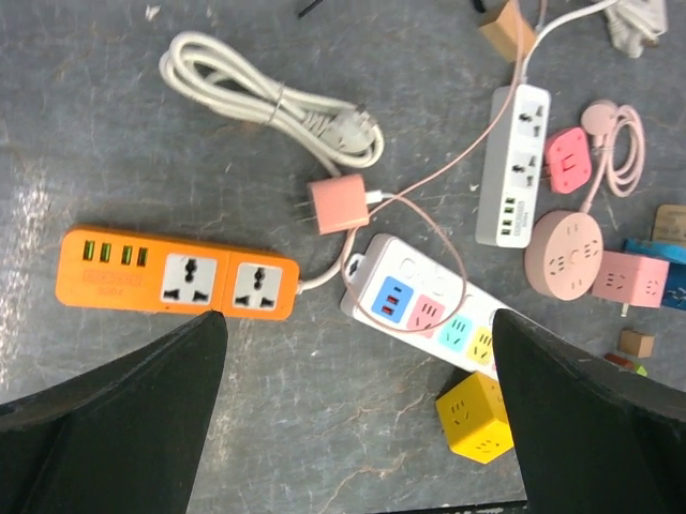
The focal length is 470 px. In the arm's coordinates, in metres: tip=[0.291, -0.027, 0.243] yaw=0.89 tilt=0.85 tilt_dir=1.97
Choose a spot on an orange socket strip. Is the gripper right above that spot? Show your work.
Orange socket strip: at (127, 270)
Where the gripper would land: (218, 244)
Offset right in the picture: about -0.062 m
Offset up in the picture: about -0.011 m
Picture right, in the arm's axes = (cos(yaw), sin(yaw)) = (cos(0.89), sin(0.89)) = (0.629, 0.777)
Picture up, in the arm's axes = (-sin(yaw), cos(yaw)) = (-0.777, 0.629)
Move = offset right * picture right + offset up * picture up = -0.062 * (0.629, 0.777) + (-0.011) * (-0.777, 0.629) = (-0.030, -0.055) m
New position = tip + move = (0.291, -0.027) + (-0.030, -0.055) = (0.261, -0.082) m
Length of the move = sqrt((-0.030)^2 + (-0.055)^2) = 0.063 m
Lined up (within 0.02 m)? 0.063 >= 0.02, so no
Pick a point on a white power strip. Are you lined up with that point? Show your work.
White power strip: at (515, 145)
Where the gripper would land: (218, 244)
Offset right in the picture: about 0.282 m
Offset up in the picture: about 0.079 m
Picture right, in the arm's axes = (cos(yaw), sin(yaw)) = (cos(0.89), sin(0.89)) = (0.629, 0.777)
Picture up, in the arm's axes = (-sin(yaw), cos(yaw)) = (-0.777, 0.629)
Move = offset right * picture right + offset up * picture up = 0.282 * (0.629, 0.777) + 0.079 * (-0.777, 0.629) = (0.116, 0.269) m
New position = tip + move = (0.291, -0.027) + (0.116, 0.269) = (0.407, 0.242) m
Length of the move = sqrt(0.116^2 + 0.269^2) = 0.293 m
Lined up (within 0.02 m)? 0.293 >= 0.02, so no
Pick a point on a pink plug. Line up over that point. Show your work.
Pink plug: at (568, 163)
Where the gripper would land: (218, 244)
Offset right in the picture: about 0.381 m
Offset up in the picture: about 0.064 m
Picture right, in the arm's axes = (cos(yaw), sin(yaw)) = (cos(0.89), sin(0.89)) = (0.629, 0.777)
Picture up, in the arm's axes = (-sin(yaw), cos(yaw)) = (-0.777, 0.629)
Move = offset right * picture right + offset up * picture up = 0.381 * (0.629, 0.777) + 0.064 * (-0.777, 0.629) = (0.190, 0.336) m
New position = tip + move = (0.291, -0.027) + (0.190, 0.336) = (0.481, 0.309) m
Length of the move = sqrt(0.190^2 + 0.336^2) = 0.386 m
Lined up to begin with (within 0.02 m)? 0.386 >= 0.02, so no
